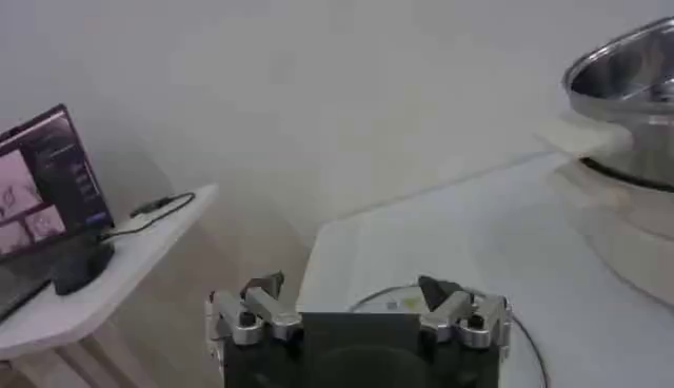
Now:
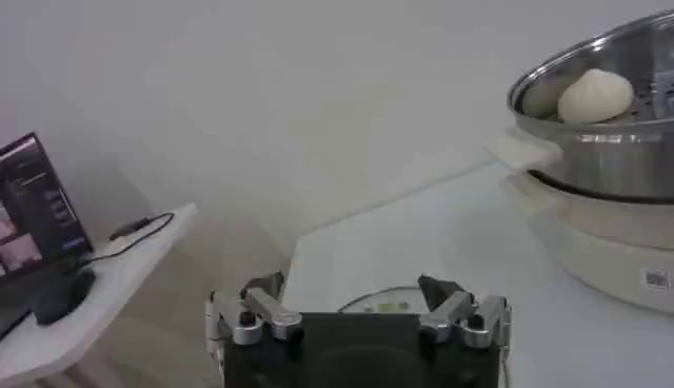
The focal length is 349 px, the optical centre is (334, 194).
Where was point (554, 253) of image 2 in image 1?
[602, 255]
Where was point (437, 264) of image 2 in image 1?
[466, 262]
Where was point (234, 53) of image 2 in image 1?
[264, 32]
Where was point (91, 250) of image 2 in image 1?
[112, 225]
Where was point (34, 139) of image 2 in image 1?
[63, 112]
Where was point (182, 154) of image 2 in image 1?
[206, 135]
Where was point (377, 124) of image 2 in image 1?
[408, 113]
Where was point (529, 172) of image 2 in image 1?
[583, 161]
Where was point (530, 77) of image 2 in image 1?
[590, 58]
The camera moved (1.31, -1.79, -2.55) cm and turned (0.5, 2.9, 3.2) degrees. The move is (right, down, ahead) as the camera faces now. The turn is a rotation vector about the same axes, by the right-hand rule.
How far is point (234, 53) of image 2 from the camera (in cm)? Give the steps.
Same point in image 1: (264, 32)
Lens distortion: small
Without the rotation = (264, 32) rotated by (-0.5, -2.9, -3.2) degrees = (237, 38)
Parallax in y = 38 - 53 = -15 px
Pixels from centre = 38 - 194 = -156 px
Depth = (focal length * move down - pixels from centre * move ahead) / parallax = (349 * (-1.79) - (-156) * (-2.55)) / (-15) = (-624.71 - 397.8) / (-15) = -1022.51 / (-15) = 68.2 cm
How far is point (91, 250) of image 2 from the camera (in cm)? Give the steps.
Same point in image 1: (112, 225)
Lens distortion: small
Without the rotation = (112, 225) rotated by (-0.5, -2.9, -3.2) degrees = (88, 242)
Parallax in y = 242 - 250 = -8 px, too small to triangulate
Depth by eye: about 70.3 cm
